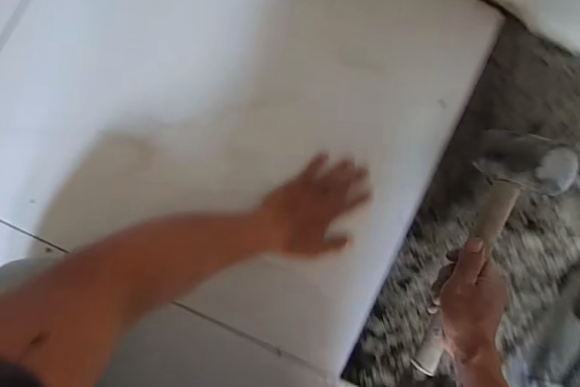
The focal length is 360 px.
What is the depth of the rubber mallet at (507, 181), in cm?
42.5
